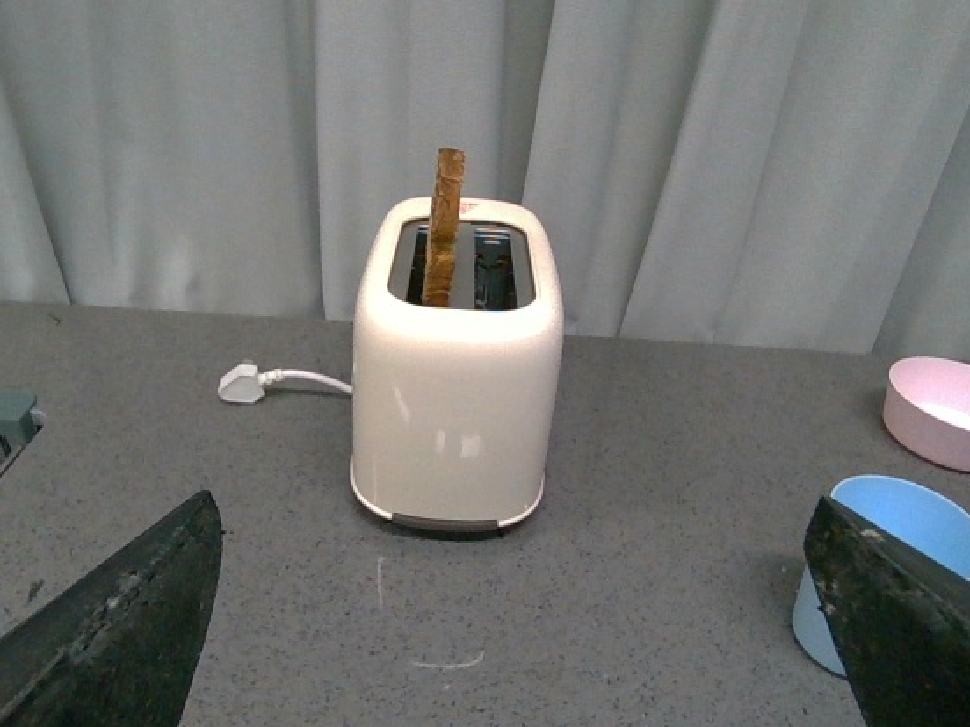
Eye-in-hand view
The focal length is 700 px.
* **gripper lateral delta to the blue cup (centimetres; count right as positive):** 25.7
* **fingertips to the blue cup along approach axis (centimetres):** 24.0
